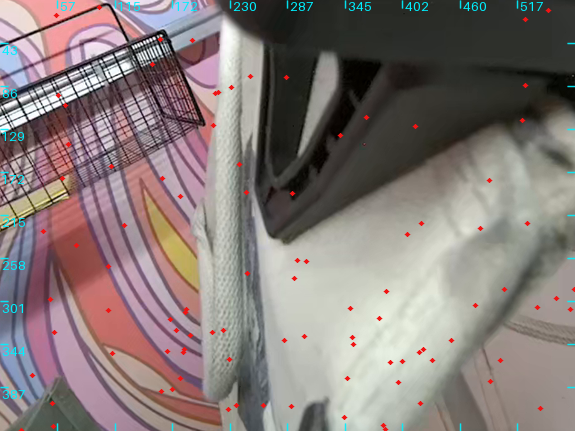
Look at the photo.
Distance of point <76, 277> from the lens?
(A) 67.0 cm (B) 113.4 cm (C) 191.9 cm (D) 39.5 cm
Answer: (A) 67.0 cm
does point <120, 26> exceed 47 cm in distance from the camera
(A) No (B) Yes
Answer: (B) Yes
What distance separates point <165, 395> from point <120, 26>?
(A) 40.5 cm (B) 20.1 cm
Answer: (A) 40.5 cm
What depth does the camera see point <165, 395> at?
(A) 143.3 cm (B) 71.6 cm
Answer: (B) 71.6 cm
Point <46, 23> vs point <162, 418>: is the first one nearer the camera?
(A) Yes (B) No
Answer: (A) Yes
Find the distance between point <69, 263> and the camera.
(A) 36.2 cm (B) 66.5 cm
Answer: (B) 66.5 cm
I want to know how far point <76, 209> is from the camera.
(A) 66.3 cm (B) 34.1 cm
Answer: (A) 66.3 cm
